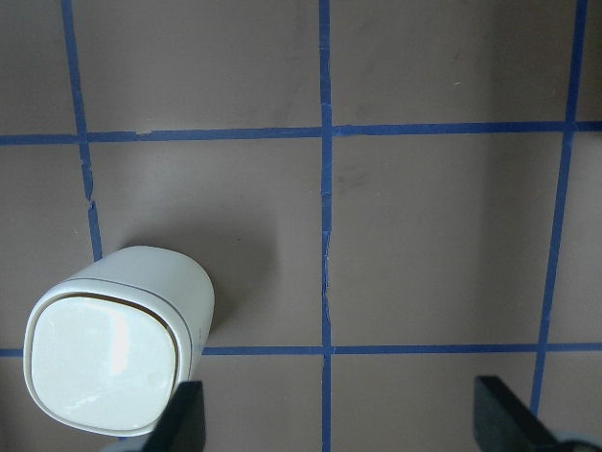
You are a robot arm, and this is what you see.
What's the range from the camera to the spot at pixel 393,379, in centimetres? 49.9 centimetres.
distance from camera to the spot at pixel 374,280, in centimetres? 47.1 centimetres.
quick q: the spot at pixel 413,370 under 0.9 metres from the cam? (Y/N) Y.
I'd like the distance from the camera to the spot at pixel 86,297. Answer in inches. 13.3 inches.
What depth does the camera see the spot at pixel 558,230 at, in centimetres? 45.2 centimetres.
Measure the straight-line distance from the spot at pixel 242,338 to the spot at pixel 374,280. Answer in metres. 0.158 metres.
